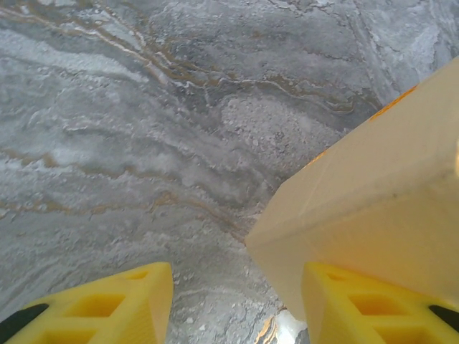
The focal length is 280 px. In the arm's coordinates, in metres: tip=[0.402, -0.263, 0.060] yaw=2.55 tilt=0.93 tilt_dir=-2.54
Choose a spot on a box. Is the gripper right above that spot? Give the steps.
Box: pixel (373, 194)
Going straight down, the gripper lands at: (195, 281)
Offset right in the picture ~ 0.015 m
Offset up in the picture ~ 0.017 m
Picture right, in the arm's axes = (cos(yaw), sin(yaw)) = (cos(2.55), sin(2.55)) = (-0.830, 0.558)
Picture up, in the arm's axes = (-sin(yaw), cos(yaw)) = (-0.558, -0.830)
Move = offset right * picture right + offset up * picture up = 0.015 * (-0.830, 0.558) + 0.017 * (-0.558, -0.830) = (-0.022, -0.006) m
New position = tip + move = (0.402, -0.263) + (-0.022, -0.006) = (0.380, -0.269) m
Distance to move = sqrt((-0.022)**2 + (-0.006)**2) = 0.023 m
Lined up (within 0.02 m)? 0.023 >= 0.02, so no
